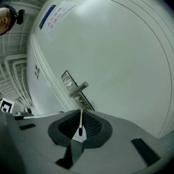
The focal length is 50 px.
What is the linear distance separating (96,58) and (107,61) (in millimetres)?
42

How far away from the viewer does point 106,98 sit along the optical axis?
236mm

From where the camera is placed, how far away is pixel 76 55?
0.214 metres

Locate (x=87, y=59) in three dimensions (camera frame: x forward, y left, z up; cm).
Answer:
(20.3, -0.4, 11.9)

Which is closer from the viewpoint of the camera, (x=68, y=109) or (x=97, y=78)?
(x=97, y=78)

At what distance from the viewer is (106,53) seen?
0.551 ft

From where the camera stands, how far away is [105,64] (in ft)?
0.607

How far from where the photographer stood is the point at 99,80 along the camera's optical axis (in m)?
0.219

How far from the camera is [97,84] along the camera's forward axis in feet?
0.748

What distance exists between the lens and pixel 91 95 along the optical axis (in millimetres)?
263

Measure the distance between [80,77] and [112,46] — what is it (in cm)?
19.0

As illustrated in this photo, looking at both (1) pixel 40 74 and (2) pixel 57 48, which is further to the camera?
(1) pixel 40 74

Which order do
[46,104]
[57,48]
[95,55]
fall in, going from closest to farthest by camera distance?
[95,55], [57,48], [46,104]

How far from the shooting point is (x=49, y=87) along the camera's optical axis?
0.413m

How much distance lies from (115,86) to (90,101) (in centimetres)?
14.7

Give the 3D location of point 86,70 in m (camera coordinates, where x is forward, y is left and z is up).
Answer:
(0.223, 0.000, 0.076)

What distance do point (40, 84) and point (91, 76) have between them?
67.8 centimetres
